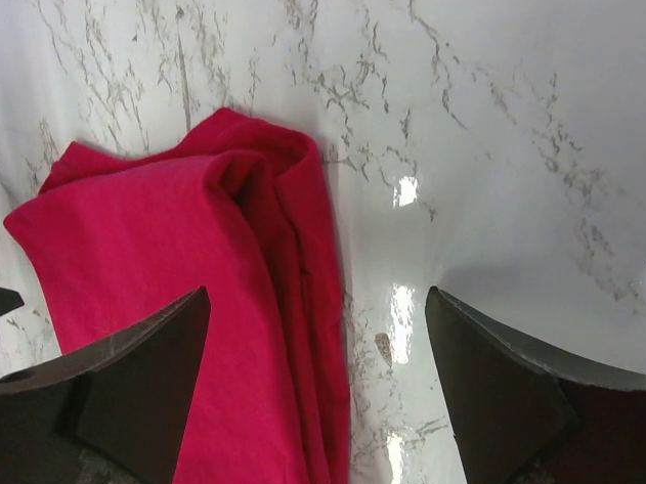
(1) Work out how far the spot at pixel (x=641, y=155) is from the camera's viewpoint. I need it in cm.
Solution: 11.1 cm from the camera.
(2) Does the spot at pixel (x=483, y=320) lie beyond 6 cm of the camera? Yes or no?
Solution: Yes.
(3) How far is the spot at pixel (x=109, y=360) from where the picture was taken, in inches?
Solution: It's 3.3 in away.
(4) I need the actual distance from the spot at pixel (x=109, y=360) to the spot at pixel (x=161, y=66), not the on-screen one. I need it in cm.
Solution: About 17.1 cm apart.
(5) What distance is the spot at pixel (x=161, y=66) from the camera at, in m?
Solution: Its depth is about 0.204 m.
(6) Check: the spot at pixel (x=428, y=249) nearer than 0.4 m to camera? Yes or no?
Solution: Yes.
